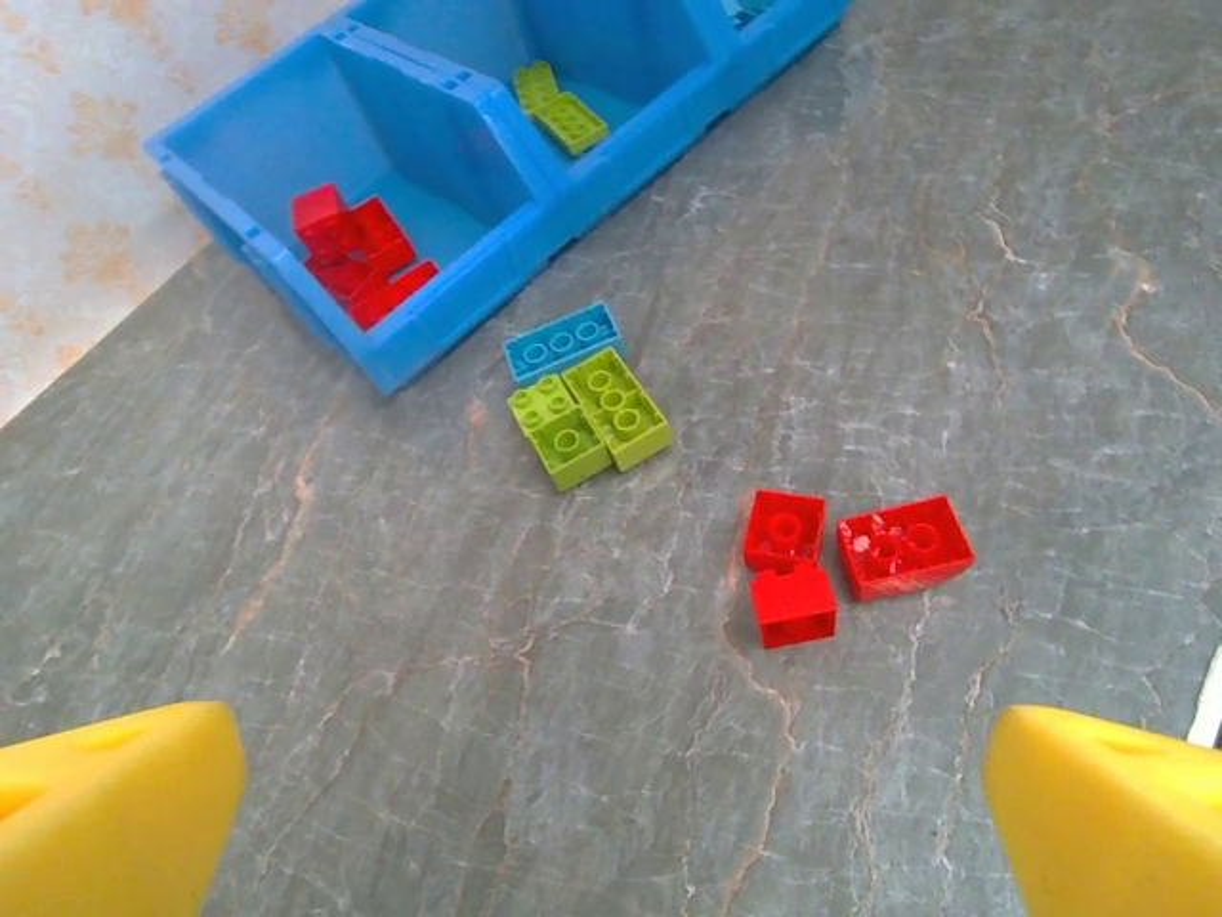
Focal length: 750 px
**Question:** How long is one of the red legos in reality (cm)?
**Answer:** ~5.1 cm

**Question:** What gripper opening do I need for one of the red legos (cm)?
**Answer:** ~3.5 cm

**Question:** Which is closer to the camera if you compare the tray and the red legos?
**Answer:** The red legos

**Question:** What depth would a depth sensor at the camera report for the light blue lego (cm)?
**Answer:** ~43.0 cm

